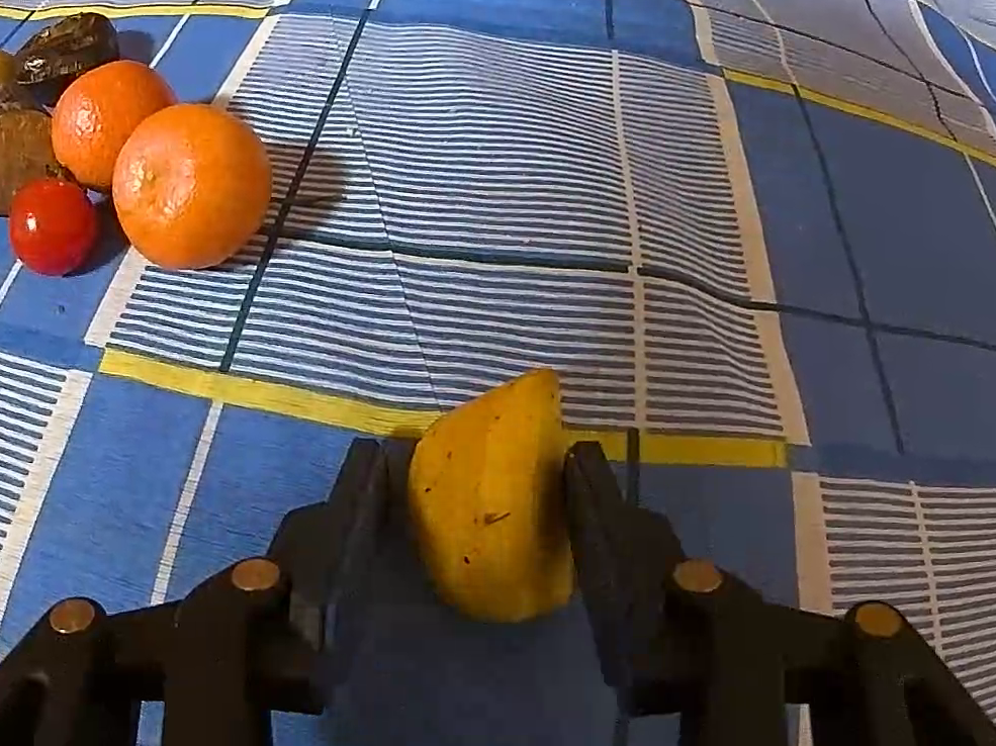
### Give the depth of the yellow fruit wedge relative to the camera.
0.102 m

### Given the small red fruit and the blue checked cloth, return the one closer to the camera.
the small red fruit

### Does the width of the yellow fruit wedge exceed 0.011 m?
yes

